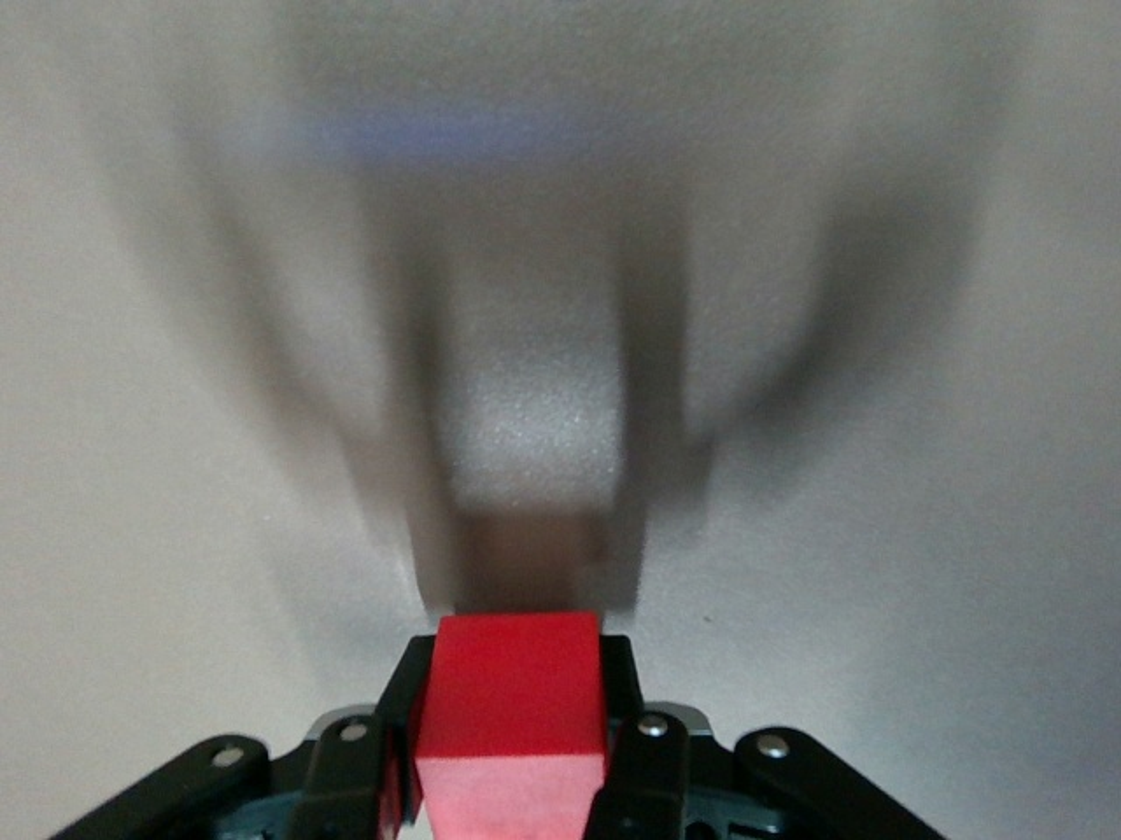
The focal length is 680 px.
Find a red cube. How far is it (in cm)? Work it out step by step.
Location: (515, 706)
Edge pixels: (419, 726), (606, 726)
Span in pixels = 606 - 419 = 187 px
True span ≈ 3.5 cm
Distance from the camera = focal length * true span / span in pixels = 680 * 3.5 / 187 = 12.7 cm
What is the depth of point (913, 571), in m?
0.164
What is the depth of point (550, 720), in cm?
12.9
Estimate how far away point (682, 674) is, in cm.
18.8
